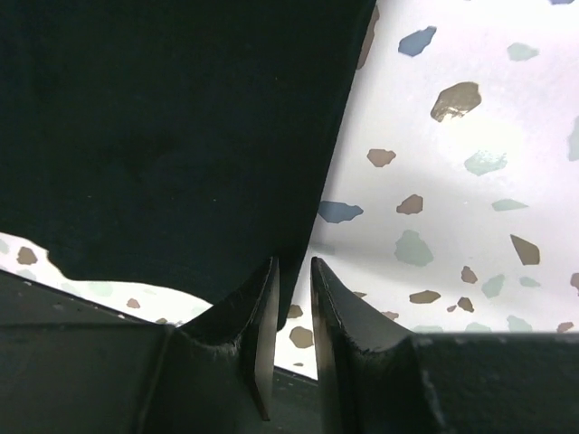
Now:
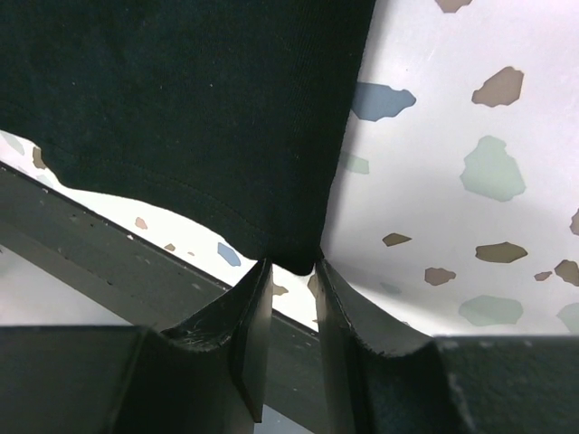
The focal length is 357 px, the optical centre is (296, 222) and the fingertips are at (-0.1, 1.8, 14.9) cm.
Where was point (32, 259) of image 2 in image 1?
out of view
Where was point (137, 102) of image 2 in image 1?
[149, 209]
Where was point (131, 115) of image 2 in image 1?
[141, 218]
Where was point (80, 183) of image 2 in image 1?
[86, 274]
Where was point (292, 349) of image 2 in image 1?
[277, 391]
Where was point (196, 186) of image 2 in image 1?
[196, 268]
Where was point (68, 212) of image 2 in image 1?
[52, 301]
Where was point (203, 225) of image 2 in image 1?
[200, 298]
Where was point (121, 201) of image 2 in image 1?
[120, 286]
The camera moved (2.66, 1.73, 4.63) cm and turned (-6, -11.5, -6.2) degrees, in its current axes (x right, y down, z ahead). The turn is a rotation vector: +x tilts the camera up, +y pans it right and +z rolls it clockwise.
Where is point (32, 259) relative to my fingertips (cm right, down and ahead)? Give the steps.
Match in image 1: out of view, so can't triangulate
Depth ≈ 29.4 cm
Right of the camera ≈ -22.1 cm
Down from the camera ≈ 3.0 cm
From the fingertips = (right, down, depth) - fingertips = (-22.1, 3.0, 29.4) - (-0.1, 1.8, 14.9) = (-22.0, 1.2, 14.5) cm
Would closing now pinch that exact spot? no
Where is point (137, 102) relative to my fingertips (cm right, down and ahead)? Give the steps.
Match in image 1: (149, 209)
Lens distortion: small
Corrected for the turn = (149, 209) rotated by (6, 11.5, 6.2) degrees = (230, 162)
Parallax in x = 230 - 137 = 93 px
Pixels from centre = 230 - 296 = -66 px
Depth = (focal length · move right - pixels from centre · move ahead) / parallax = (357 · 2.66 - (-66) · 4.63) / 93 = (949.62 - (-305.58)) / 93 = 1255.2 / 93 = 13.5 cm
Right of the camera = (x - centre x) · depth / focal length = (137 - 296) · 13.5 / 357 = -6.0 cm
Down from the camera = (y - centre y) · depth / focal length = (102 - 222) · 13.5 / 357 = -4.5 cm
From the fingertips = (right, down, depth) - fingertips = (-6.0, -4.5, 13.5) - (-0.1, 1.8, 14.9) = (-5.9, -6.3, -1.4) cm
Would closing now pinch that exact spot? no
